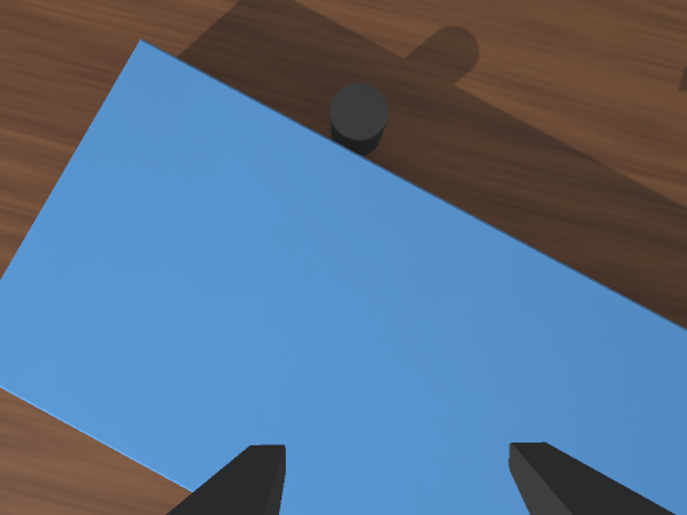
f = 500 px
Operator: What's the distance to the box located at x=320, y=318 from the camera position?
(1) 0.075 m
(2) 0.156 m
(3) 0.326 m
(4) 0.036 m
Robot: (2) 0.156 m
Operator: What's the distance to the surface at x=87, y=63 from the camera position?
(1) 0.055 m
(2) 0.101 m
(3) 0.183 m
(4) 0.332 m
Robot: (3) 0.183 m
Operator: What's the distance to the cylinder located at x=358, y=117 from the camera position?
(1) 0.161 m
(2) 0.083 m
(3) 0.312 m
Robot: (1) 0.161 m
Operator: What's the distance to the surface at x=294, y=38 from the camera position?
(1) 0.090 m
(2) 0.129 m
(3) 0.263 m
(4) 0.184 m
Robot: (4) 0.184 m
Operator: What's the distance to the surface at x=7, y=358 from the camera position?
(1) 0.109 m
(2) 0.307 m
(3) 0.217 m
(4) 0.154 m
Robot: (4) 0.154 m
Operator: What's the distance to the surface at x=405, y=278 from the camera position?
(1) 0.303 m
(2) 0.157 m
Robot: (2) 0.157 m
